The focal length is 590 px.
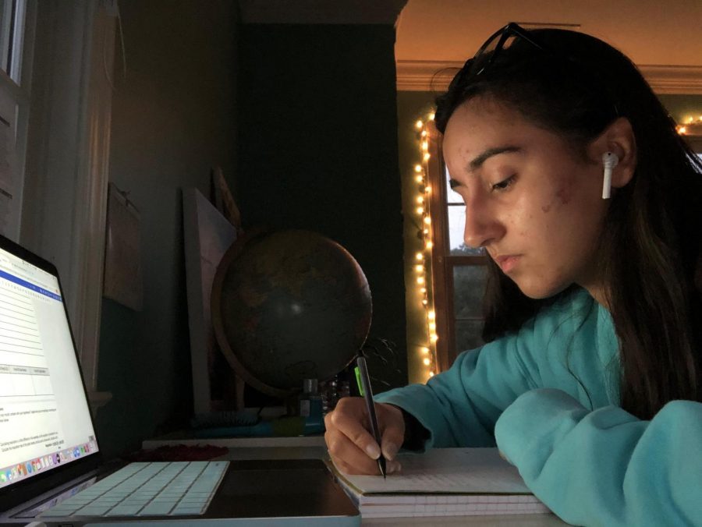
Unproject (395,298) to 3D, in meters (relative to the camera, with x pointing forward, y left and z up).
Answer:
(2.73, -0.20, -0.16)

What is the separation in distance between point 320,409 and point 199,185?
0.80 metres

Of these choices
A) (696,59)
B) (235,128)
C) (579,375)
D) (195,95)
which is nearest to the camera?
(579,375)

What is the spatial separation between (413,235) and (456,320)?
634 millimetres

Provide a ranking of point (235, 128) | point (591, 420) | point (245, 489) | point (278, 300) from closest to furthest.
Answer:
point (591, 420) < point (245, 489) < point (278, 300) < point (235, 128)

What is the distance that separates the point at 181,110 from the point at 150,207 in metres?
0.43

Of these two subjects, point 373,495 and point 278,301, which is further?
point 278,301

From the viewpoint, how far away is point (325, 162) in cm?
281

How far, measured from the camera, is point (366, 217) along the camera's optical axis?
277 centimetres

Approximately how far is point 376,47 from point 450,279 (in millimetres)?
1620

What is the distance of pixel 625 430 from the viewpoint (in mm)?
460

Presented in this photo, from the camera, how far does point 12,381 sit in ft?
1.74

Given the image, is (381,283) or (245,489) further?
(381,283)

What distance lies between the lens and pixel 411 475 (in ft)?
2.11

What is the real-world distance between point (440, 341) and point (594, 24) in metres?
2.17

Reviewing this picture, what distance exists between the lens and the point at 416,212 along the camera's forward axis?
3971mm

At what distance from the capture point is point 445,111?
0.97 metres

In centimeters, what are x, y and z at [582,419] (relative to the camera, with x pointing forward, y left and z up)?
(51, -20, -13)

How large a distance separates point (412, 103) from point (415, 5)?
0.81m

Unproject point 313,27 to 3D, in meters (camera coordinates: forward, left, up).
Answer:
(2.92, 0.19, 1.17)

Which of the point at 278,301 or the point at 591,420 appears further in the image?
the point at 278,301

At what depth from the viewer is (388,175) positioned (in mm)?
2816

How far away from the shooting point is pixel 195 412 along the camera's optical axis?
4.62ft
